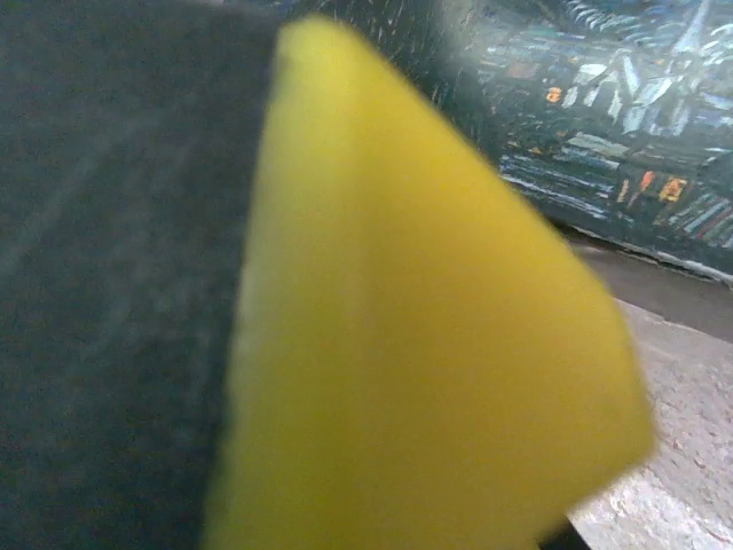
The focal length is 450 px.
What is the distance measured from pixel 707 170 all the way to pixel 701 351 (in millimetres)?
92

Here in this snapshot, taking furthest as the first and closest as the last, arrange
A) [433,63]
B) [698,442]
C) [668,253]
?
[698,442] → [433,63] → [668,253]

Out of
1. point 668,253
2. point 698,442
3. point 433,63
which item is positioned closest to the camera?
point 668,253

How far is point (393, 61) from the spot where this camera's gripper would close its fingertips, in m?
0.097

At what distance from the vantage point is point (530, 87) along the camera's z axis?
0.102 m

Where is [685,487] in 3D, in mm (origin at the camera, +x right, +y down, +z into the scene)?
(104, 69, 145)

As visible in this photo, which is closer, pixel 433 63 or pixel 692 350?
pixel 433 63

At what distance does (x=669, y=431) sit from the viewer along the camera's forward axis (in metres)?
0.149

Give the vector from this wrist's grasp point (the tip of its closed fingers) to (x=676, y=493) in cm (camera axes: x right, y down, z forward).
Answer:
(10.0, 3.6, 5.2)

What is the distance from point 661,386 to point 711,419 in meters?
0.016

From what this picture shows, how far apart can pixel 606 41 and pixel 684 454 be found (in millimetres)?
132

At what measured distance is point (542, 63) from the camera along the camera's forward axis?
101mm

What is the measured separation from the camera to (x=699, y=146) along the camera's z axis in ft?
0.278

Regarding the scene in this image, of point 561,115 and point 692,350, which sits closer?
point 561,115

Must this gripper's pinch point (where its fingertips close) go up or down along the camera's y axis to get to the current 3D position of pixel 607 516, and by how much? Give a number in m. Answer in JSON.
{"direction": "down", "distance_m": 0.048}

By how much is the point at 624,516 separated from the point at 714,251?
11.3 centimetres

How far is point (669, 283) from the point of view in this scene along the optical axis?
15.5 cm

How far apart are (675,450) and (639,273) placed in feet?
0.199

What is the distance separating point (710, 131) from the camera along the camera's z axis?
84 mm

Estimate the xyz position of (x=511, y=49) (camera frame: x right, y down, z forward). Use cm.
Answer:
(3.4, -5.4, 10.5)

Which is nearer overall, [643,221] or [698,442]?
[643,221]

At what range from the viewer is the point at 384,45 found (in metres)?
0.122

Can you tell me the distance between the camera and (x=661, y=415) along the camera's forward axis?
0.150 meters

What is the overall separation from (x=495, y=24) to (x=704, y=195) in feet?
0.202

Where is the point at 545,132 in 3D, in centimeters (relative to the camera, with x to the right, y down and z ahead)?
(3.9, -3.2, 9.8)

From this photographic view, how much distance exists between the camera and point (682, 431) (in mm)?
147
